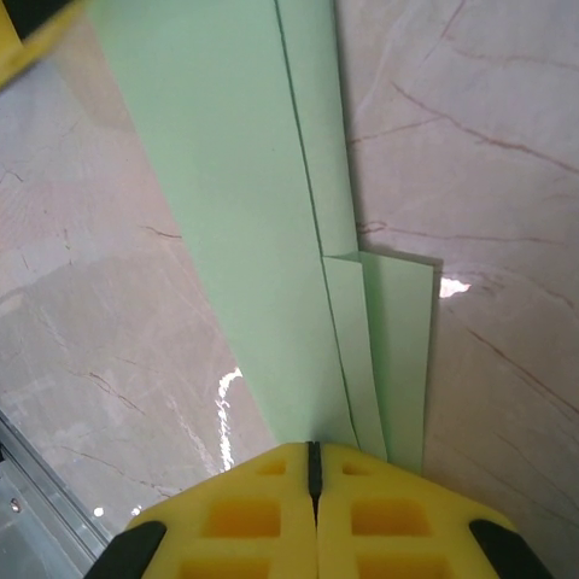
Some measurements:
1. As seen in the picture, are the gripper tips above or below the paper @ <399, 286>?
Below.
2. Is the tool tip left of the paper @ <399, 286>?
Yes.
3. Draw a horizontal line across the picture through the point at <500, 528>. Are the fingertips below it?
No.
